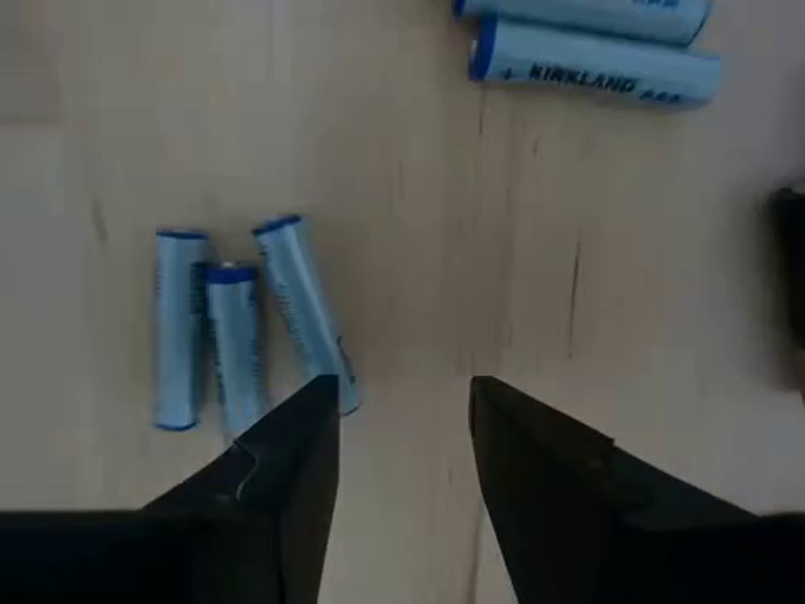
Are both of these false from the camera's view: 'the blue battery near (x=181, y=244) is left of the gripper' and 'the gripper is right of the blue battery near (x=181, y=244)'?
no
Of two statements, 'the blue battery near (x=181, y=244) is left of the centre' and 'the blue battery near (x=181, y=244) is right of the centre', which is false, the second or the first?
the second
